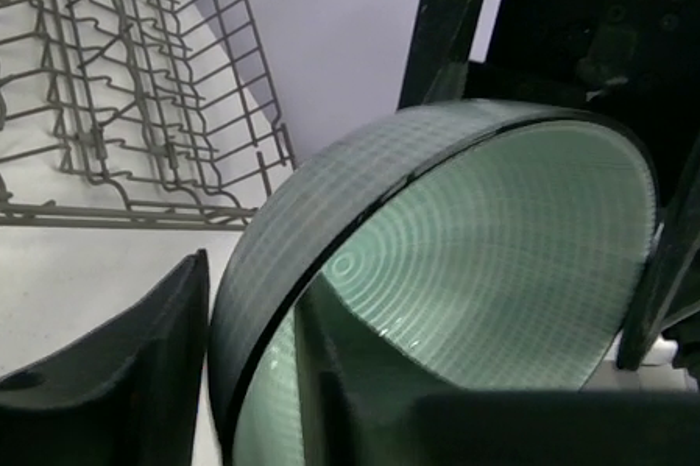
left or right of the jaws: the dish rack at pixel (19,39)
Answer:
My answer: left.
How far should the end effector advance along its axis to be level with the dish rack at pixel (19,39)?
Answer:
Roughly 28.2 centimeters.
